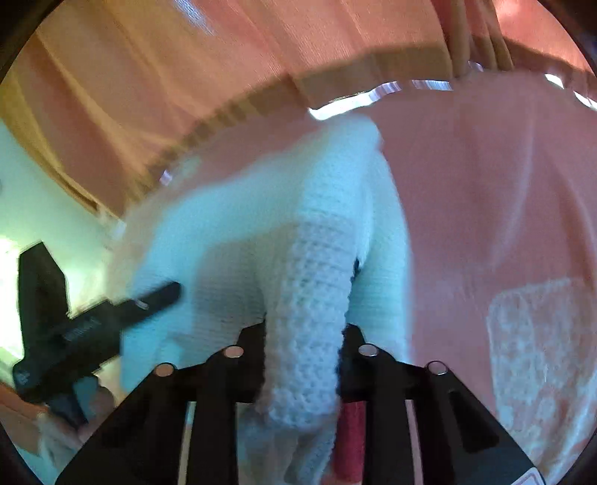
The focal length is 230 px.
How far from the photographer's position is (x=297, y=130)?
0.32 meters

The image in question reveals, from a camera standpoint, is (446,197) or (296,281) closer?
(296,281)

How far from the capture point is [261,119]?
0.40 m

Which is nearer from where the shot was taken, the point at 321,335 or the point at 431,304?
the point at 321,335

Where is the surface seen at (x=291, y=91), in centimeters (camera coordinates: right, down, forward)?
(-1.4, -30.1, 36.0)

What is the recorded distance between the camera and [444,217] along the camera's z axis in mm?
153

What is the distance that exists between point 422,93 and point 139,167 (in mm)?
620

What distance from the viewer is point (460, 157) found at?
0.17 m

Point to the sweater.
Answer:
(261,224)

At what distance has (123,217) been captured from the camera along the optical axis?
1.753ft

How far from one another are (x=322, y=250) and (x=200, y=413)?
0.07 meters

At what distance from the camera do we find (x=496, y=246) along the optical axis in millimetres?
122

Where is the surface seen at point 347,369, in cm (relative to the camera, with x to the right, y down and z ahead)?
(1.7, 4.3, 7.5)

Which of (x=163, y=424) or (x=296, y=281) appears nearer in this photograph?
(x=163, y=424)

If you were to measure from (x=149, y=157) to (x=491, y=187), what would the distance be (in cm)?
63.0

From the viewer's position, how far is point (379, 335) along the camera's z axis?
10.7 centimetres

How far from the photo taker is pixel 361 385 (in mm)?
69

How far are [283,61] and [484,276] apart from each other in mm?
371
